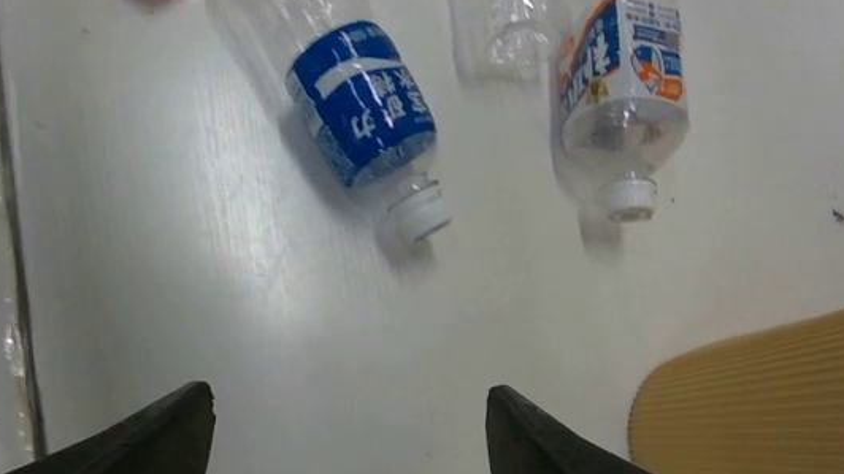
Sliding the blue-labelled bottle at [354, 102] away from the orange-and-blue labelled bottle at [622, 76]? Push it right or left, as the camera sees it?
Left.
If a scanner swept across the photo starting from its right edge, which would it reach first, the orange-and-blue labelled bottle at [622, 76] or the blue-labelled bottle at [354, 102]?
The orange-and-blue labelled bottle.
